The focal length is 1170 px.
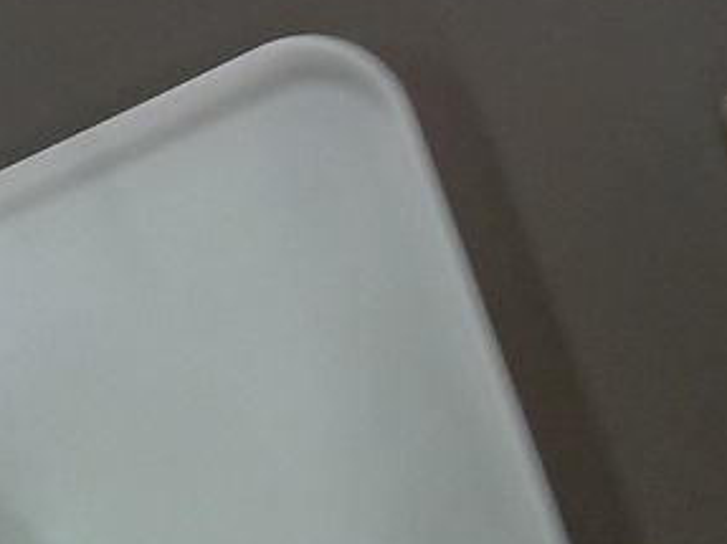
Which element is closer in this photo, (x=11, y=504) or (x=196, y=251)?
(x=196, y=251)

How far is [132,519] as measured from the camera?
36.4 centimetres

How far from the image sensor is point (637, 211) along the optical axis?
1.045 feet

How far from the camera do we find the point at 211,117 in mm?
350

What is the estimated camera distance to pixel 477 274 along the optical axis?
1.093 ft

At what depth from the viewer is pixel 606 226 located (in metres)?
0.32

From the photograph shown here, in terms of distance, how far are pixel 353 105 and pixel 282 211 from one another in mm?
38

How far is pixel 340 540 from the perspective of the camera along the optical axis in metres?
0.34

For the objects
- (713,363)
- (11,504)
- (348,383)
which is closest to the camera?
(713,363)

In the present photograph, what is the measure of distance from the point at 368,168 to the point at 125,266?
0.274 ft

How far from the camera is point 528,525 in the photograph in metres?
0.33

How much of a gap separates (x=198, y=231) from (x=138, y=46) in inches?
2.41

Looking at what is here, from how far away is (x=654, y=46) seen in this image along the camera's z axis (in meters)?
0.32

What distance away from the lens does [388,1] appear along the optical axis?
0.34 meters

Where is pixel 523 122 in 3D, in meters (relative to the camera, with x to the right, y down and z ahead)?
(0.045, -0.042, 0.327)

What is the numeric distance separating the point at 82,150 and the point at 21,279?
46 millimetres

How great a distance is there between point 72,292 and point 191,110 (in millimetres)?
69

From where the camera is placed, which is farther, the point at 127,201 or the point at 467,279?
the point at 127,201

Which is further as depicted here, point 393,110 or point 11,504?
point 11,504

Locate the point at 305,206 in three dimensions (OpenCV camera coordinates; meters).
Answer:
(-0.017, -0.019, 0.342)

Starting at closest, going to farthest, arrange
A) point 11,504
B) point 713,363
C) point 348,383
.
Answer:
point 713,363 < point 348,383 < point 11,504

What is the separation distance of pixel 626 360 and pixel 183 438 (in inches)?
5.24

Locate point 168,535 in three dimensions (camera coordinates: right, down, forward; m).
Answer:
(-0.058, 0.078, 0.361)
